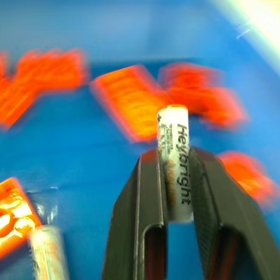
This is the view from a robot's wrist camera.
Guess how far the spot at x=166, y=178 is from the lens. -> Around 8.7 cm.
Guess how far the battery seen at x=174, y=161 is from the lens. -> Around 8.9 cm.
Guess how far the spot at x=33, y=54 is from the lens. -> Around 18.0 cm.
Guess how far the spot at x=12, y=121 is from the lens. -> Around 15.4 cm.
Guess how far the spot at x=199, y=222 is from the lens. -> Around 7.0 cm.
